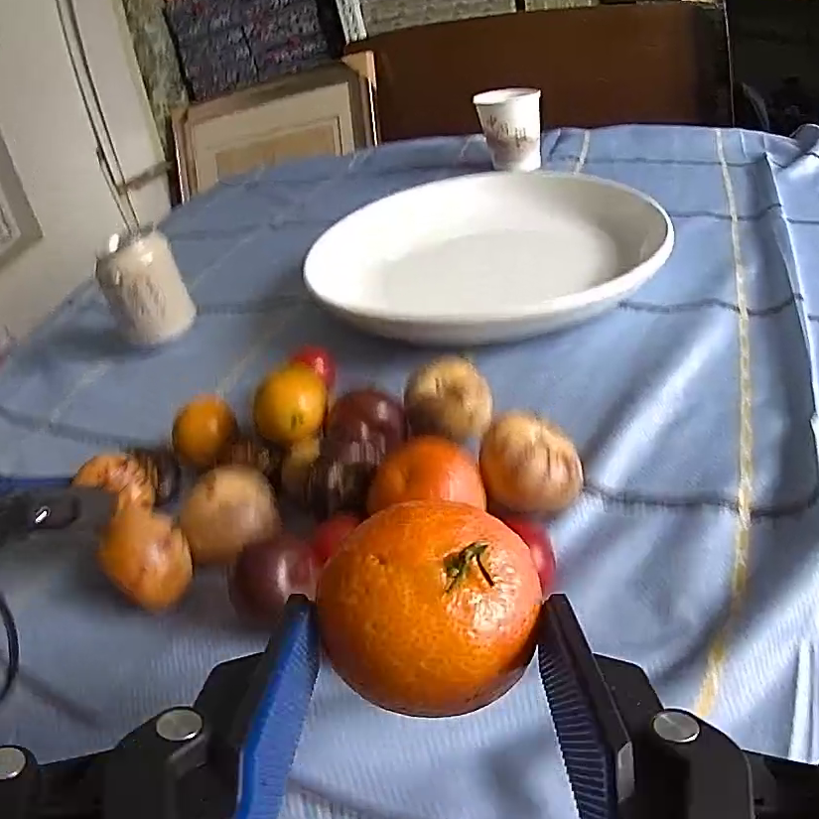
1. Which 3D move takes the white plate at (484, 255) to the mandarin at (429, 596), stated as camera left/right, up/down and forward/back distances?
Left by 0.040 metres, down by 0.173 metres, back by 0.333 metres
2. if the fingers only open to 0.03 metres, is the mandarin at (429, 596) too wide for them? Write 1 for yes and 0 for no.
1
